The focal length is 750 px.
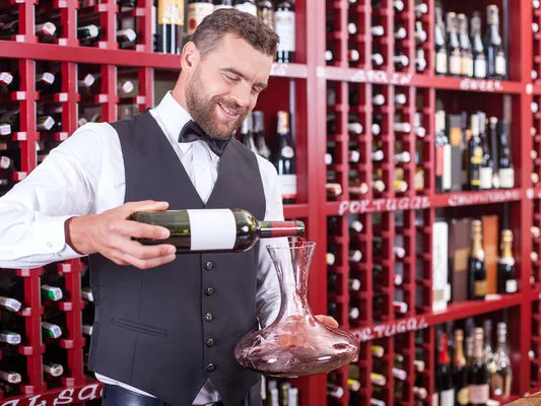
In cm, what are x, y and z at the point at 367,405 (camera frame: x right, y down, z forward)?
(40, 83, 306)

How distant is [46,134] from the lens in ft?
7.15

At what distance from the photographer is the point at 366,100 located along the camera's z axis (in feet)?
9.79

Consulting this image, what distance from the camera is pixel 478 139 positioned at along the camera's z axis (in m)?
3.64

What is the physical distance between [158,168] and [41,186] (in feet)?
1.00

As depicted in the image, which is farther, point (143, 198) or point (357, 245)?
point (357, 245)

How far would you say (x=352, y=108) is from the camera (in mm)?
3029

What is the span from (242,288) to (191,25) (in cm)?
109

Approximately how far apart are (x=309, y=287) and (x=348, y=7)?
1.15 metres

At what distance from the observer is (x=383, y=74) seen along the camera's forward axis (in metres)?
3.01

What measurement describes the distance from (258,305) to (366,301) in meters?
1.13

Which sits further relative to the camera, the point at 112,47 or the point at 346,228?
the point at 346,228

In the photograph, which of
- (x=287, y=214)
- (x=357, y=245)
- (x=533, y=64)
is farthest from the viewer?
(x=533, y=64)

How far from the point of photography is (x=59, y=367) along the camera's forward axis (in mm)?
2160

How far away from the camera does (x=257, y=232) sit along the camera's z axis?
1.28 meters

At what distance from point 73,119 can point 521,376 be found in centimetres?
272

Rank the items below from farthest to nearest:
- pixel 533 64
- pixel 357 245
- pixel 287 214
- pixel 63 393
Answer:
1. pixel 533 64
2. pixel 357 245
3. pixel 287 214
4. pixel 63 393

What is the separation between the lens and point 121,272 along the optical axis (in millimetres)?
1680

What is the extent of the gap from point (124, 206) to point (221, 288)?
23.0 inches

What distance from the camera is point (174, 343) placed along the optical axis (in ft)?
5.49

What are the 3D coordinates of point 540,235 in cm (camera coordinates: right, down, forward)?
(139, 17, 386)

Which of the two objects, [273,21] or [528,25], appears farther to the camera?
[528,25]

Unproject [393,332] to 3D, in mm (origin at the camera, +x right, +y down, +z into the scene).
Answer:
(510, 538, 3103)
